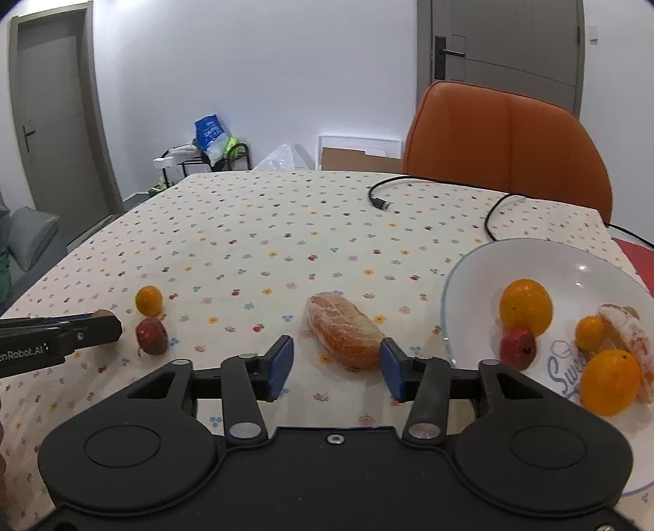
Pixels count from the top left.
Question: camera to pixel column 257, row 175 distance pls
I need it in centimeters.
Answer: 46.5

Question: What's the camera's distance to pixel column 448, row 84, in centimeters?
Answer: 47.0

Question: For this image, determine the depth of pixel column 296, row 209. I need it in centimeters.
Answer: 34.8

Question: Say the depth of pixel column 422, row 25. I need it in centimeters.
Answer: 107.6

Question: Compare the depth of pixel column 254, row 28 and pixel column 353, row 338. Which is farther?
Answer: pixel column 254, row 28

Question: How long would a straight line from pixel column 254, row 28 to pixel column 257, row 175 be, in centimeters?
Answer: 151.4

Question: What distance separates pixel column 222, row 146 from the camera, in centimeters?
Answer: 164.0

